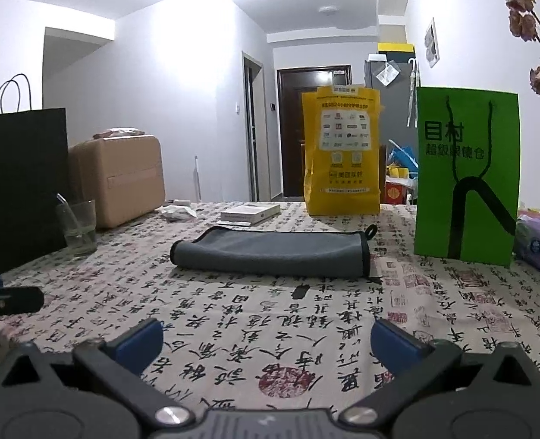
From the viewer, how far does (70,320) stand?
0.316m

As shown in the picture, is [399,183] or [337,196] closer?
[337,196]

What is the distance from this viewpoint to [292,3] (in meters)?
3.339

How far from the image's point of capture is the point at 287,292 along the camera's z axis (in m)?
0.384

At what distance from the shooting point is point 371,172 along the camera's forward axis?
725 millimetres

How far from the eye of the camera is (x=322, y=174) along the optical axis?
730 mm

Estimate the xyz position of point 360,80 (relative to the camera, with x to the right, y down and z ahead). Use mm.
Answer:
(1381, -2159, 4469)

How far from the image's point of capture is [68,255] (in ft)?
1.867

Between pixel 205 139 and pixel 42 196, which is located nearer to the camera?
pixel 42 196

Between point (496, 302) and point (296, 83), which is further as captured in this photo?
point (296, 83)

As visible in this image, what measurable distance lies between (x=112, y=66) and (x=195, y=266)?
3773 mm

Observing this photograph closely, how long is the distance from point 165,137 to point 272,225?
9.421 ft

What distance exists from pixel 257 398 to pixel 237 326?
108 mm

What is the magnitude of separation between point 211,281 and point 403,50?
340.7 cm

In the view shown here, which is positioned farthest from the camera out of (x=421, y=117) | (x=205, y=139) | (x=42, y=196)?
(x=205, y=139)

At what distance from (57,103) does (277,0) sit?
3.185m

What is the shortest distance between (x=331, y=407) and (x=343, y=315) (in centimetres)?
13.4

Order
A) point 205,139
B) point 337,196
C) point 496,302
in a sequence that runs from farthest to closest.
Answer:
point 205,139 > point 337,196 > point 496,302

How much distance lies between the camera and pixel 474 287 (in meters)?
0.349

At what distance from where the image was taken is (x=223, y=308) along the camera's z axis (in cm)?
35.0

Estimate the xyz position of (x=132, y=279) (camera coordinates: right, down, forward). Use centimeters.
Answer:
(-20.4, 8.5, 43.8)

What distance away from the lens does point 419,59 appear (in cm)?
262.8

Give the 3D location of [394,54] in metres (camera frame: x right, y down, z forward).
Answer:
(1.297, -1.755, 2.874)
